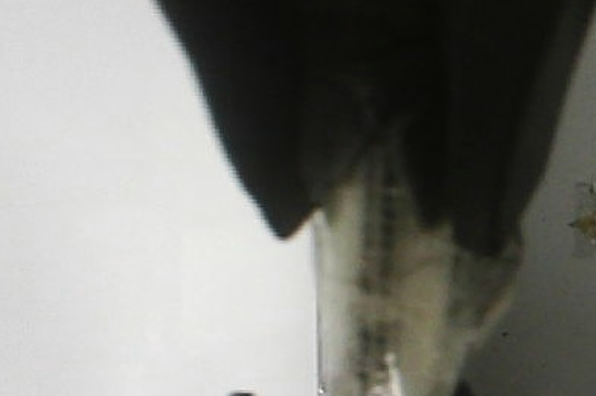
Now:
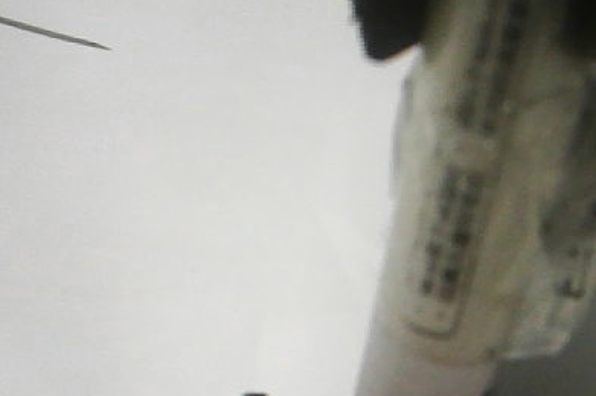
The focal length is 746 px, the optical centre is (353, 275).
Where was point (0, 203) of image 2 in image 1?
out of view
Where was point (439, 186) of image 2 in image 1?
moved
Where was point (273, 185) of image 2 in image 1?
[110, 83]
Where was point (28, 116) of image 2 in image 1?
out of view
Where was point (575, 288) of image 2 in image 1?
moved
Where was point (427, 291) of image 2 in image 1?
moved
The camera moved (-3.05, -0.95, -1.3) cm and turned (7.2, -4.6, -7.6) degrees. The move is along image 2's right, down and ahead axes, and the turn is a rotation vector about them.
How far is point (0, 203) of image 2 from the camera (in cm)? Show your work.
Same point in image 1: out of view, so can't triangulate
Depth ≈ 27.8 cm
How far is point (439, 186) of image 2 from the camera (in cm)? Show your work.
Same point in image 1: it moved, so can't triangulate
Depth ≈ 6.9 cm
